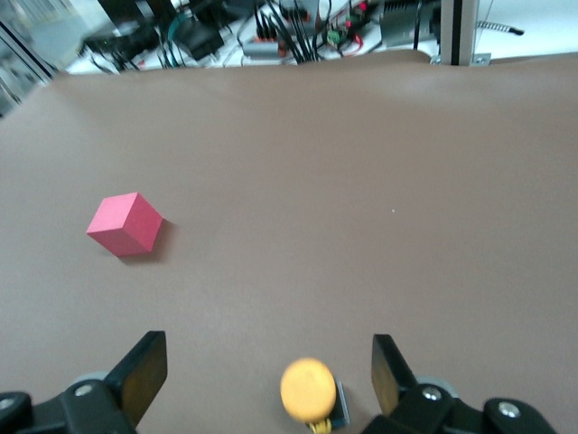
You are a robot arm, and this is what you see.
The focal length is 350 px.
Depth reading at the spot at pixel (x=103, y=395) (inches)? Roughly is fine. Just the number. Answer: 4
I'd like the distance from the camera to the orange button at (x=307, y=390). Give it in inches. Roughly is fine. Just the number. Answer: 9
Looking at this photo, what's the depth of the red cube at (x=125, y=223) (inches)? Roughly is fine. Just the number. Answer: 17
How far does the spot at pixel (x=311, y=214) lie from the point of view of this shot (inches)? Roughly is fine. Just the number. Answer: 17
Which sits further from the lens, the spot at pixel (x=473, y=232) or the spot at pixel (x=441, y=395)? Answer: spot at pixel (x=473, y=232)
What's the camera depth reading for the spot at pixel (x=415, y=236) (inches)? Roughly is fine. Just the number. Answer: 14
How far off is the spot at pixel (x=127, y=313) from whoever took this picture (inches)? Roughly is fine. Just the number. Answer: 17
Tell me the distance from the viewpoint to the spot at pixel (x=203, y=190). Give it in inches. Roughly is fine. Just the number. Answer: 20
